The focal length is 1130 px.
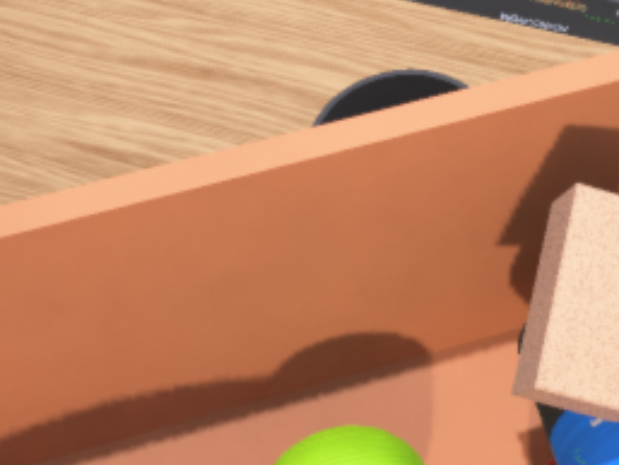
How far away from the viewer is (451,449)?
49.5cm

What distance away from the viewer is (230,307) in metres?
0.450

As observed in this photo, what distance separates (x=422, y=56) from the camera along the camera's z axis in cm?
61.5

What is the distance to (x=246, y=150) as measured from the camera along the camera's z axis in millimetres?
387

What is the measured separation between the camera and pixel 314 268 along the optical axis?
1.440 ft
